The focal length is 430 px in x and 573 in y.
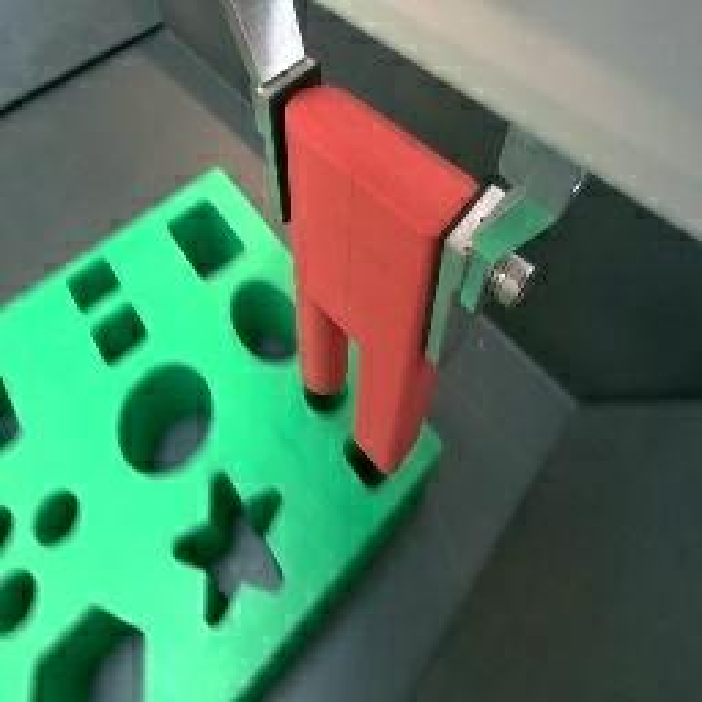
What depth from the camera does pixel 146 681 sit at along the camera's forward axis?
18.5 cm

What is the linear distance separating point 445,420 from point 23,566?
247mm

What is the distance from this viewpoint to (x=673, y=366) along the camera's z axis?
0.253 meters

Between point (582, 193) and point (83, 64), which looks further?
point (83, 64)

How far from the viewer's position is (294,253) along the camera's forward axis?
0.156m

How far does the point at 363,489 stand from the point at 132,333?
6.88 inches

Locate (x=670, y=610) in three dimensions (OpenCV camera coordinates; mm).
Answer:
(137, 82, 178)

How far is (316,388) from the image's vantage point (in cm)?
19.8

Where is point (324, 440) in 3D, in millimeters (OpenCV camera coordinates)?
(-10, 37, 236)

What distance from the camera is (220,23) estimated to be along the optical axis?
418 mm

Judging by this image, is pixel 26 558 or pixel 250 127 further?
pixel 250 127

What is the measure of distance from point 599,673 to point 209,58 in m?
0.512

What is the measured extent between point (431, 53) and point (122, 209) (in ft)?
1.214

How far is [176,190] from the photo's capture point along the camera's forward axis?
1.279ft

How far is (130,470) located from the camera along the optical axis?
22.5 centimetres

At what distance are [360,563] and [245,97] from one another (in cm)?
37.6

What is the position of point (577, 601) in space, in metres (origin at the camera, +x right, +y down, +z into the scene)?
(0.113, 0.091, 0.204)

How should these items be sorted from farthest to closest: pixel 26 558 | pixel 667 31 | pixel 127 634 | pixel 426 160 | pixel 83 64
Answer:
1. pixel 83 64
2. pixel 127 634
3. pixel 26 558
4. pixel 426 160
5. pixel 667 31

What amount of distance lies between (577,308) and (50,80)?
52.8 cm

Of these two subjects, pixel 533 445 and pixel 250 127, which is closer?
pixel 533 445

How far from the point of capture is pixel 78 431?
9.18 inches

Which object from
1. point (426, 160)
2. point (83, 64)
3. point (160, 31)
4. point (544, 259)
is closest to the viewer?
point (426, 160)

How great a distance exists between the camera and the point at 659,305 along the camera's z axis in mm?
244
